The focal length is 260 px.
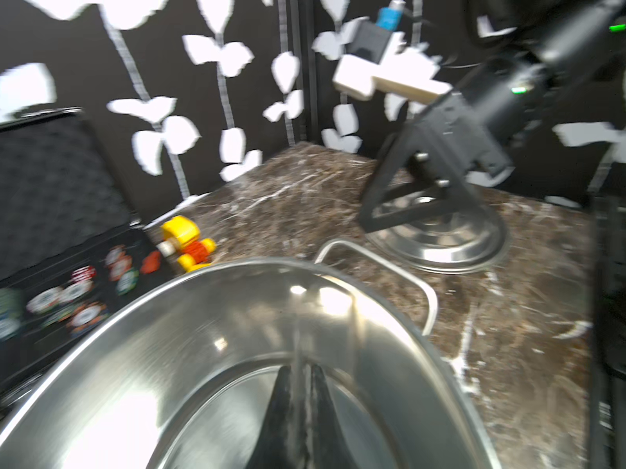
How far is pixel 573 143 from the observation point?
54.0 cm

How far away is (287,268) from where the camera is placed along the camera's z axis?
0.725 ft

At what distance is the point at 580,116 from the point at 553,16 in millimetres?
503

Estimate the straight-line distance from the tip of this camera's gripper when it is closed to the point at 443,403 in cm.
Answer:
10.2

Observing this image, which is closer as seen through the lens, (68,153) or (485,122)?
(485,122)

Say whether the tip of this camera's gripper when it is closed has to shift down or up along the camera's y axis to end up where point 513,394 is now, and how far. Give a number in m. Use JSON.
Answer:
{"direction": "down", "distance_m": 0.114}

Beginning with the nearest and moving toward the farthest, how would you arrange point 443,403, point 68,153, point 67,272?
point 443,403 < point 68,153 < point 67,272

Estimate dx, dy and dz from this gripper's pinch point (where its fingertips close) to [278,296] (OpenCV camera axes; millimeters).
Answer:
(-27, 3, 135)

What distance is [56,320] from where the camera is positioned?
364 mm

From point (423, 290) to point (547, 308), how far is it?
156 mm

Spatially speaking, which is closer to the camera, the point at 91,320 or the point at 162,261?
the point at 91,320

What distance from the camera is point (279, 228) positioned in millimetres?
535

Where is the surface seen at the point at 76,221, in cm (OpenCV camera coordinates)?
(-41.5, -2.1, 44.3)

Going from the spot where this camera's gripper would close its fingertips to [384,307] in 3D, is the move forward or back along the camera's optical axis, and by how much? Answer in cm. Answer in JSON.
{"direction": "forward", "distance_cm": 9.0}

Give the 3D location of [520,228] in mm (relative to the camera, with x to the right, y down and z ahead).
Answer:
(376, -12, 494)

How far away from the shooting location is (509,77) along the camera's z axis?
17.7 cm

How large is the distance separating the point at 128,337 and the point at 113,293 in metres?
0.26

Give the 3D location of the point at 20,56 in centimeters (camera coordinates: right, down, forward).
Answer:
(-43.2, -24.7, 36.1)

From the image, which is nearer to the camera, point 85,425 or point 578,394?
point 85,425

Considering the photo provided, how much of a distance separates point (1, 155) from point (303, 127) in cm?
72.0

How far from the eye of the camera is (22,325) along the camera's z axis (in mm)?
365

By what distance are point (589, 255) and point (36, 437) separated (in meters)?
0.67

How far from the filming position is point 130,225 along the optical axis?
0.50m

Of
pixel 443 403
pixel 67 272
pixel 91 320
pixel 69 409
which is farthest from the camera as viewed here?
pixel 67 272

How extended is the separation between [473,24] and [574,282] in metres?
0.40

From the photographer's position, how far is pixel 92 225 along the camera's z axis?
0.46 m

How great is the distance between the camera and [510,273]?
41.9 cm
